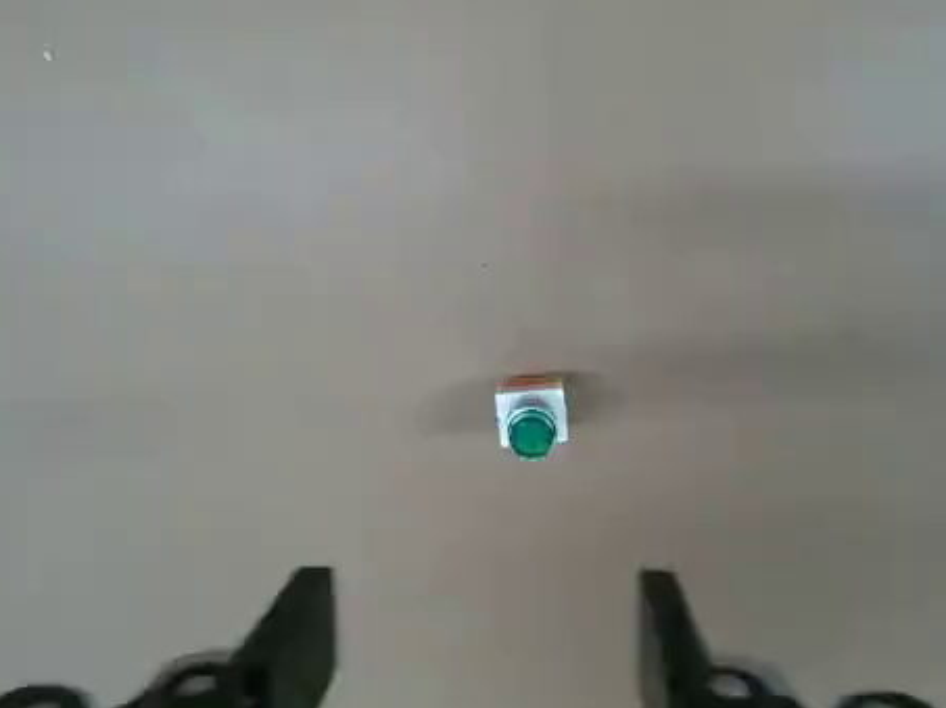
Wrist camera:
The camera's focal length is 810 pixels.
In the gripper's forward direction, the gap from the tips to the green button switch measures 9.7 inches.
